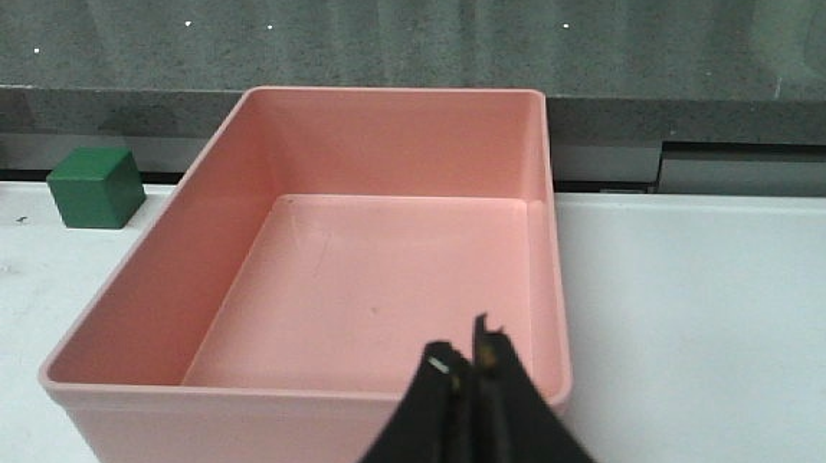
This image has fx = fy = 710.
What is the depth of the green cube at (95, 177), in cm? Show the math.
True size ≈ 6.7 cm
Edge pixels: (95, 148), (95, 227)
Size in the image = 227 − 148 = 79 px
Depth = focal length × true size ÷ size in the image = 710 × 6.7 ÷ 79 = 60.2 cm
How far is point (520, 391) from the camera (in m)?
0.093
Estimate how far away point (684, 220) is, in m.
0.587
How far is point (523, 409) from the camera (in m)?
0.089
